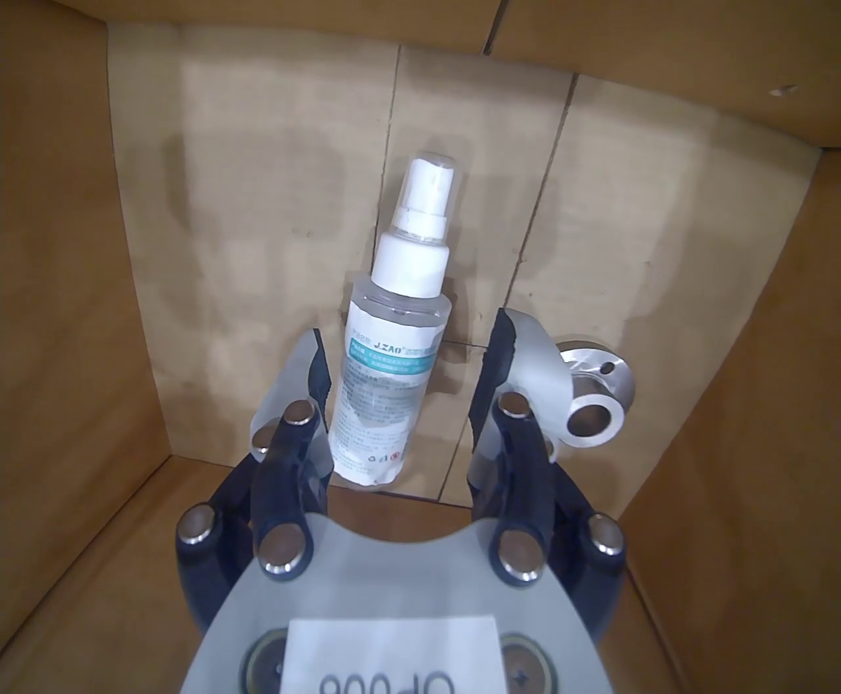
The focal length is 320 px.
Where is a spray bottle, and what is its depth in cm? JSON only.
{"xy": [398, 314], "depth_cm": 10.7}
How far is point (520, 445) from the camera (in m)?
0.08
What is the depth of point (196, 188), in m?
0.13
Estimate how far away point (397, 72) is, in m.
0.11
